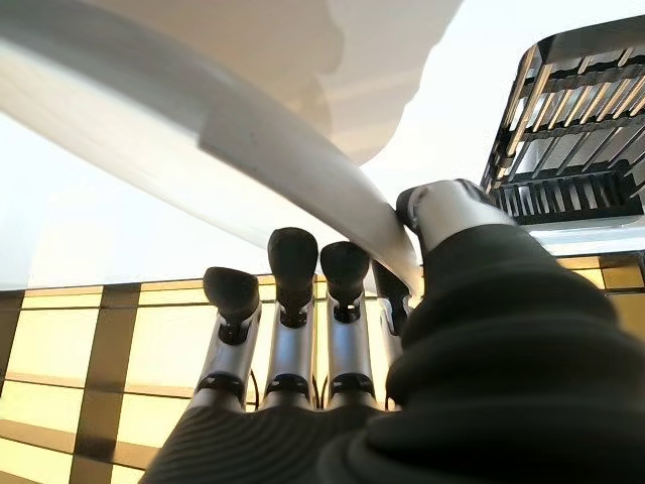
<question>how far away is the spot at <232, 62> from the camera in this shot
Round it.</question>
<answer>0.16 m.</answer>
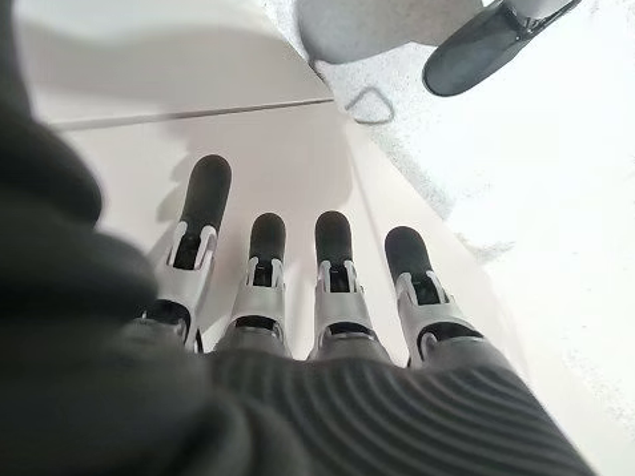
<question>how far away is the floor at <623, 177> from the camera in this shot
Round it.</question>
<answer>0.48 m.</answer>
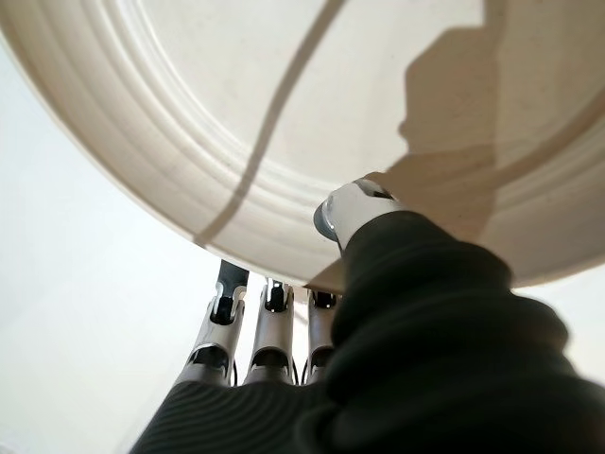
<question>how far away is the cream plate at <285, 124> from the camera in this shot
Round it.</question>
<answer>0.11 m.</answer>
